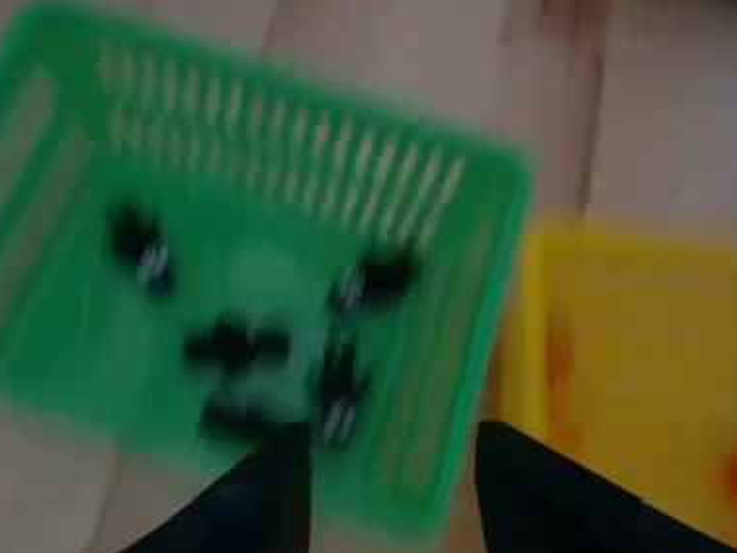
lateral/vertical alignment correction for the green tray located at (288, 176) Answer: Lining the jaws up with the green tray located at (288, 176) requires a translation of 2.4 cm left and 3.2 cm up.
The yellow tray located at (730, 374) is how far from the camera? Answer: The yellow tray located at (730, 374) sits 22.4 cm from the camera.
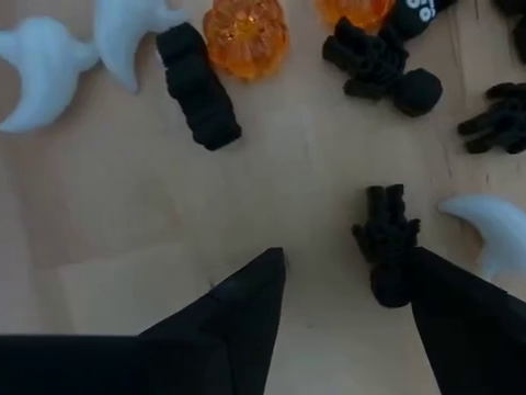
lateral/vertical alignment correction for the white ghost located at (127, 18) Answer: Lining the jaws up with the white ghost located at (127, 18) requires a translation of 5.8 cm left and 6.8 cm up.
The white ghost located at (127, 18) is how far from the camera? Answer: The white ghost located at (127, 18) sits 9.2 cm from the camera.
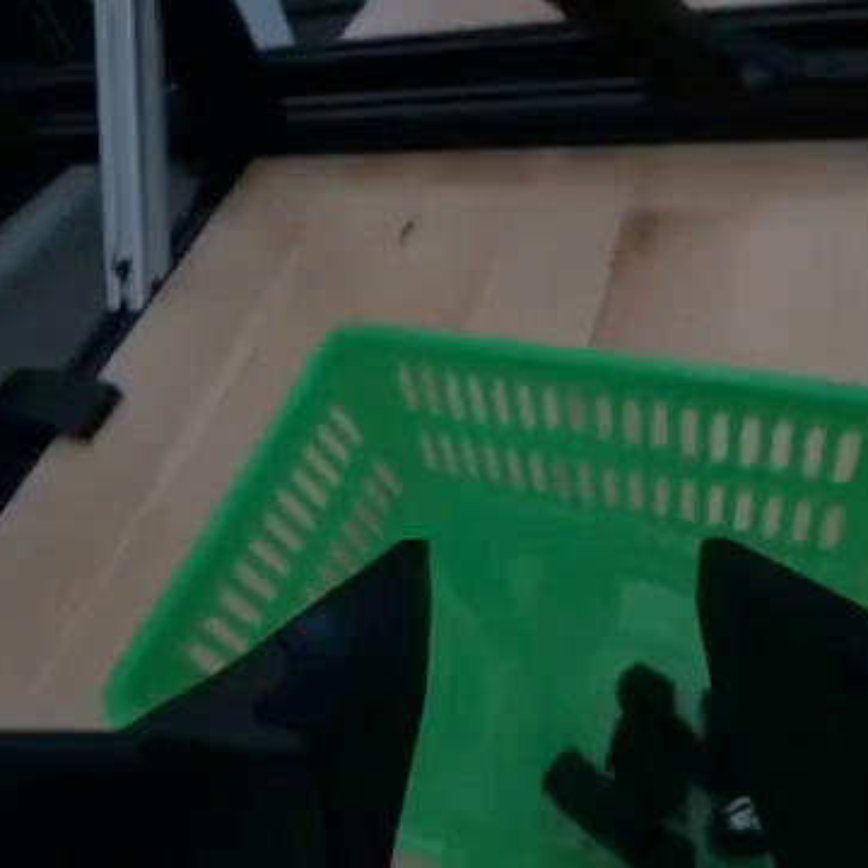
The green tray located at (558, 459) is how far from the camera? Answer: The green tray sits 20.9 cm from the camera.
